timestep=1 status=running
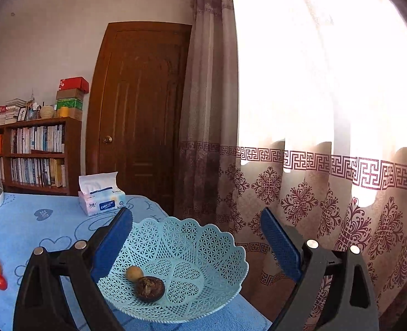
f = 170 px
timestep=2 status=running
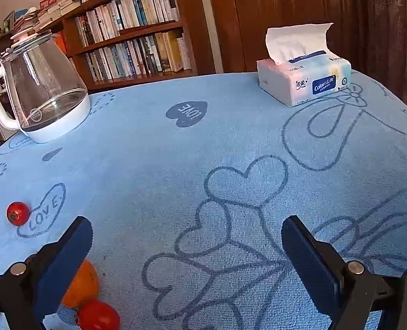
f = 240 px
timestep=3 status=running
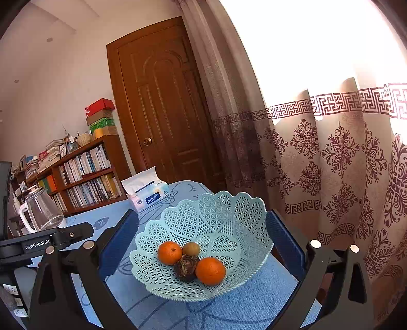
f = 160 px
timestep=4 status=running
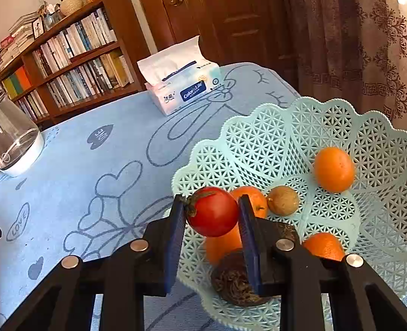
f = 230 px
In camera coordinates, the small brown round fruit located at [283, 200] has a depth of 0.185 meters.
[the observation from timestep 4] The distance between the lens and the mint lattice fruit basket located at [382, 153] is 0.168 meters.
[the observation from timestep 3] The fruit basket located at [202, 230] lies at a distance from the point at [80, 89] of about 1.801 meters.
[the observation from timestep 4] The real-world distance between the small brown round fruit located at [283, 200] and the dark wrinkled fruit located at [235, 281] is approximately 0.087 meters.
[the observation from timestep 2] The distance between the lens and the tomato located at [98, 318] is 0.112 meters.
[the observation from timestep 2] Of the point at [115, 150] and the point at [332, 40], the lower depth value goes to the point at [115, 150].
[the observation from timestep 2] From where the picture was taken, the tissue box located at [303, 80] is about 0.284 meters away.
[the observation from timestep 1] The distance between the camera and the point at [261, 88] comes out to 0.645 meters.
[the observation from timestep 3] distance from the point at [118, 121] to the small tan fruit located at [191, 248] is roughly 1.408 meters
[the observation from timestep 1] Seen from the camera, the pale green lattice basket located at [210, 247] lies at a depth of 0.272 meters.
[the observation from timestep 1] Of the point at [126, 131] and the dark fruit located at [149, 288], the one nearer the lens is the dark fruit located at [149, 288].
